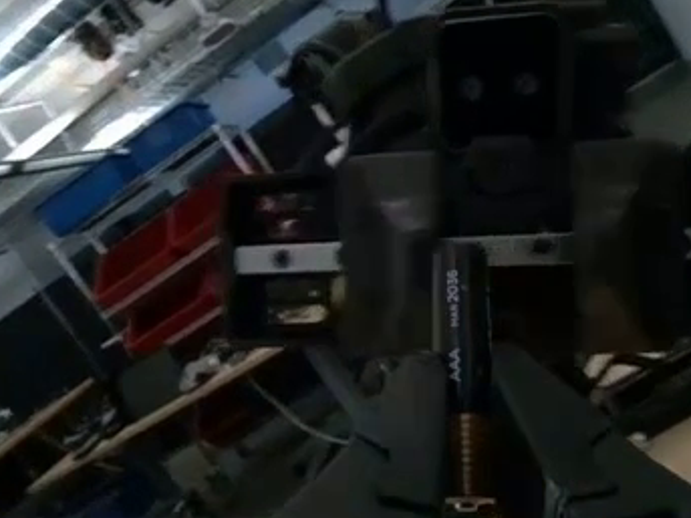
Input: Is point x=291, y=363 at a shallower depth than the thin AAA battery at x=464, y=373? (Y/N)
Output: N.
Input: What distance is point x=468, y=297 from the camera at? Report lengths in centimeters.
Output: Roughly 11 centimetres from the viewpoint.
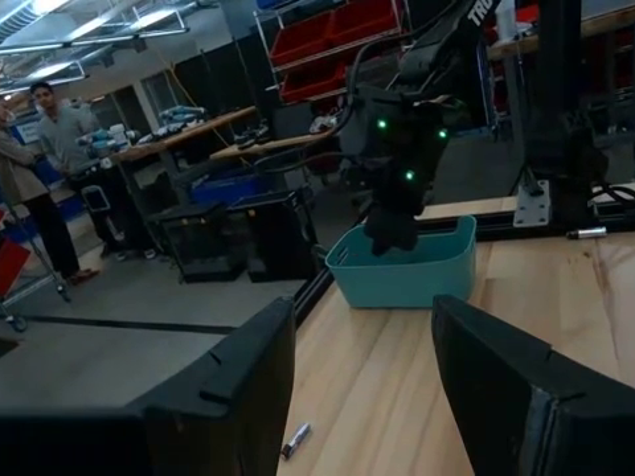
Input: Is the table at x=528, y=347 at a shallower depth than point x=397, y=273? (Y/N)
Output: Y.
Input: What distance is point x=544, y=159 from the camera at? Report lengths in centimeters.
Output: Roughly 61 centimetres from the viewpoint.
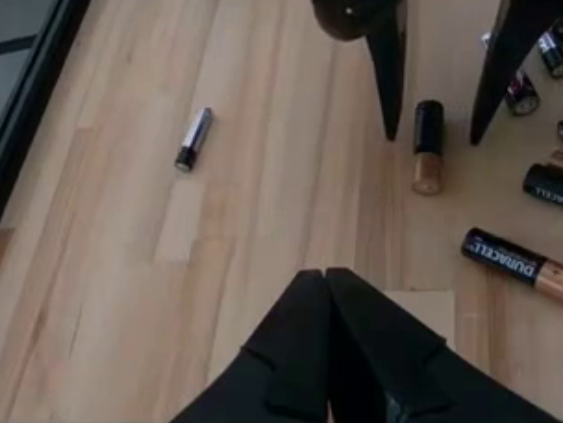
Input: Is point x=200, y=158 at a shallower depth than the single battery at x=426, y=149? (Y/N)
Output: N.
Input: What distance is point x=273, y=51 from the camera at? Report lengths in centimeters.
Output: Roughly 38 centimetres from the viewpoint.
